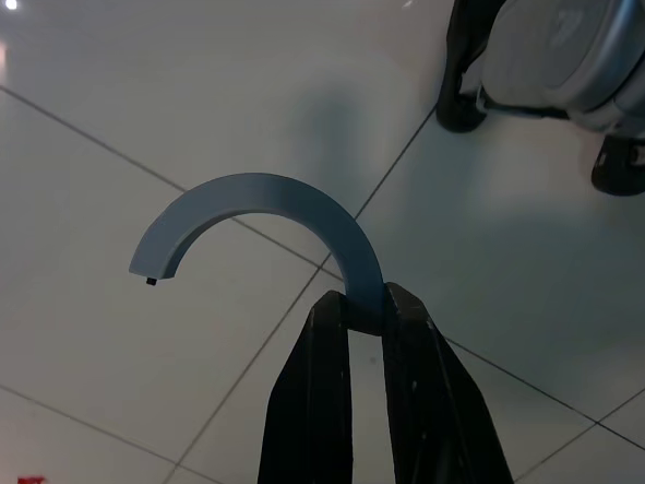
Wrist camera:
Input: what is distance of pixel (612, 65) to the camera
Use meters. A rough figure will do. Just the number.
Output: 0.18
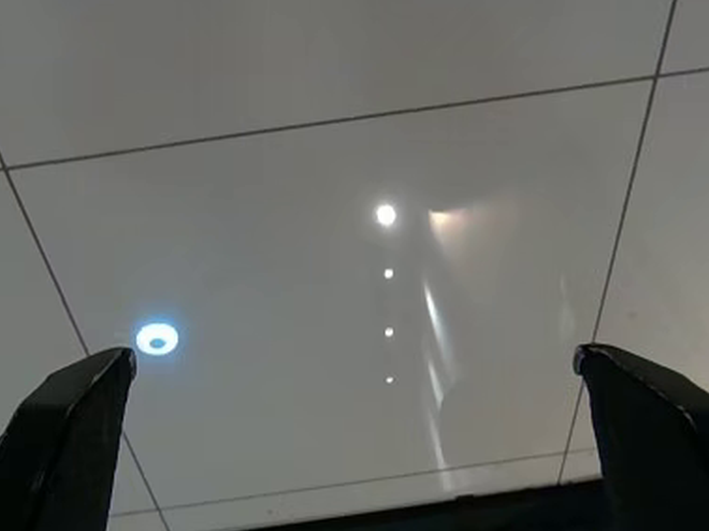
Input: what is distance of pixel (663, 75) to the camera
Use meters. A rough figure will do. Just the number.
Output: 0.76
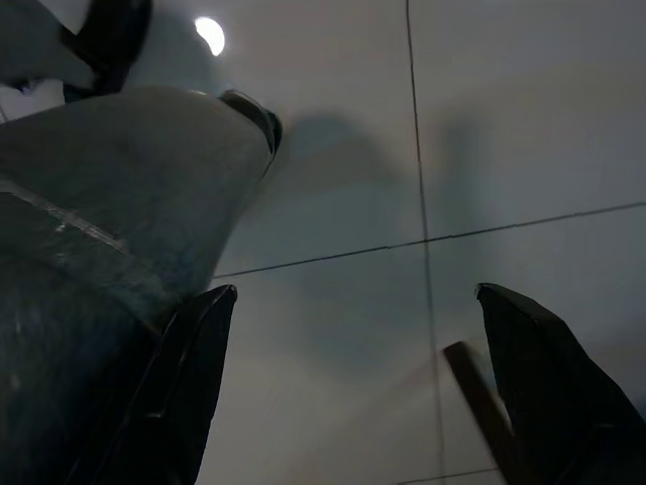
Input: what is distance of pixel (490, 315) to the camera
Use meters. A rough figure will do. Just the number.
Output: 0.11
